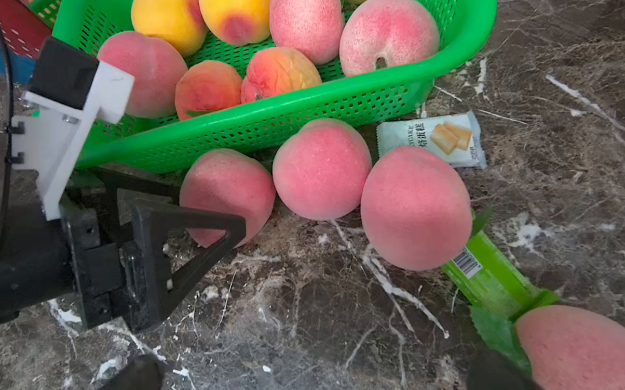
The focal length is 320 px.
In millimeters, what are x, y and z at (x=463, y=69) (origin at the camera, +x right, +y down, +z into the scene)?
(147, -115, 309)

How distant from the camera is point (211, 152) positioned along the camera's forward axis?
261 millimetres

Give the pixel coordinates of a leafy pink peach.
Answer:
(598,387)

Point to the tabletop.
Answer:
(307, 322)

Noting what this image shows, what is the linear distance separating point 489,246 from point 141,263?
9.12 inches

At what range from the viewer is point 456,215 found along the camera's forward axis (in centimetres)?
20.0

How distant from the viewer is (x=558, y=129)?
27.0 centimetres

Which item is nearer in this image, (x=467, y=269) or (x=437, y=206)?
(x=437, y=206)

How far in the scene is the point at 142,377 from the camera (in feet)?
0.292

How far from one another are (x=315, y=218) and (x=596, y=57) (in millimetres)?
288

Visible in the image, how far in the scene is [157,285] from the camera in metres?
0.185

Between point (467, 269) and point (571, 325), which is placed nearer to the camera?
point (571, 325)

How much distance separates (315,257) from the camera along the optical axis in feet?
0.924

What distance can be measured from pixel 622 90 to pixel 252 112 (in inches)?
12.25

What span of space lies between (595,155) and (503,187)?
7.6 cm

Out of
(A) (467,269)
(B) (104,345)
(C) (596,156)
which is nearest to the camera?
(A) (467,269)

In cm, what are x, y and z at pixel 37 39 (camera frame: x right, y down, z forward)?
(-29.1, -15.4, 34.2)

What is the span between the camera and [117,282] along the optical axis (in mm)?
191

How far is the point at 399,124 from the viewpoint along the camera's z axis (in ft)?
0.959
